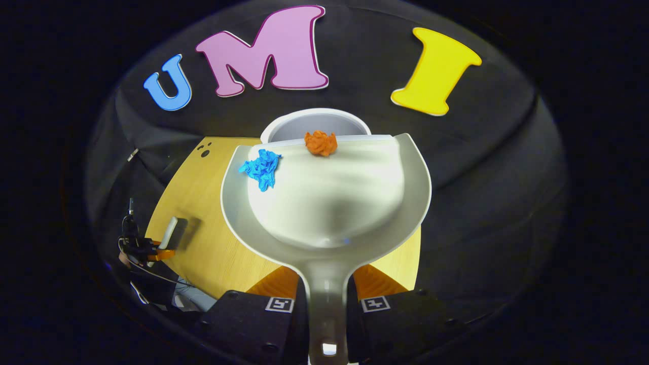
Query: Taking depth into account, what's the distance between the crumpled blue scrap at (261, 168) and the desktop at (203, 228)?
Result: ~48.9 cm
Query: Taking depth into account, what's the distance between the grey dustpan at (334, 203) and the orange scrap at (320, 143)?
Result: ~7.3 cm
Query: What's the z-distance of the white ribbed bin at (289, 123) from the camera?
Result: ~36.6 cm
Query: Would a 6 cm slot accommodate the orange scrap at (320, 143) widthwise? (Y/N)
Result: Y
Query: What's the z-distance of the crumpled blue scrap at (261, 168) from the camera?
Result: ~16.5 cm
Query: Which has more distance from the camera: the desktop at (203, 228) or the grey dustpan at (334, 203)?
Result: The desktop
